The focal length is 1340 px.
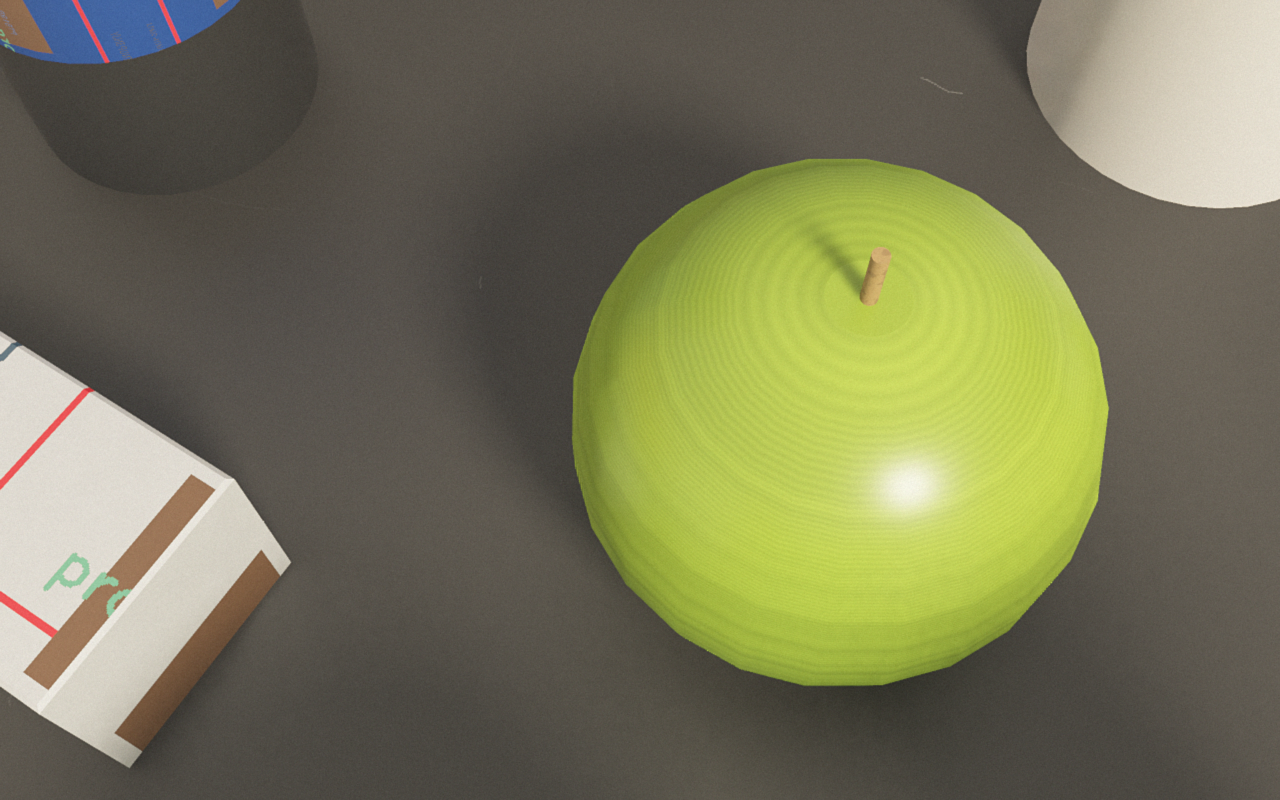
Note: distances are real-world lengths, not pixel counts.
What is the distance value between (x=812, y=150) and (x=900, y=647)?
12.9 centimetres

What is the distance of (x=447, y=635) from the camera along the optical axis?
232 mm

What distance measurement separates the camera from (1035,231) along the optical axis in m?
0.270

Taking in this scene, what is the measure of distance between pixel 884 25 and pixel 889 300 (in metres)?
0.139

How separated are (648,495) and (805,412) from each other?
2.6 cm

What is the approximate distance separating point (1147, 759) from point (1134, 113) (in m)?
0.121

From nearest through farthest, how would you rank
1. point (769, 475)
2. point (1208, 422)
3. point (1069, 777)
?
point (769, 475) < point (1069, 777) < point (1208, 422)

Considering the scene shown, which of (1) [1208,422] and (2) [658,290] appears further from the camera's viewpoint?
(1) [1208,422]

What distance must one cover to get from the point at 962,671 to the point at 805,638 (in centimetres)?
5.9

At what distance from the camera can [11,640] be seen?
0.192 m

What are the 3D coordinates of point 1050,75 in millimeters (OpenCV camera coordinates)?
(85, -67, 276)

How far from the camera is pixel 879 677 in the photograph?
192mm

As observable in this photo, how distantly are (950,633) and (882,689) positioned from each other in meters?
0.048

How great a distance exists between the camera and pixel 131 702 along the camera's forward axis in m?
0.211

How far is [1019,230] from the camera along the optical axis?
0.196m

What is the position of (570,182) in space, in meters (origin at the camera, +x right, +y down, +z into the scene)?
(-0.014, -0.045, 0.275)

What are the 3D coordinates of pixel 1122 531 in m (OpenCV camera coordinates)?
(0.087, 0.024, 0.241)

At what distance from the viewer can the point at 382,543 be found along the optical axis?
240 millimetres

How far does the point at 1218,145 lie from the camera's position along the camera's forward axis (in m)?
0.256

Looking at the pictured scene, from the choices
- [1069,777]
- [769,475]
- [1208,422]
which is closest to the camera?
[769,475]

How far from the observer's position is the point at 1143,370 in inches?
10.07

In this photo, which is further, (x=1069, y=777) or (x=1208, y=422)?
(x=1208, y=422)

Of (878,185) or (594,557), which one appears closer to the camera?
(878,185)
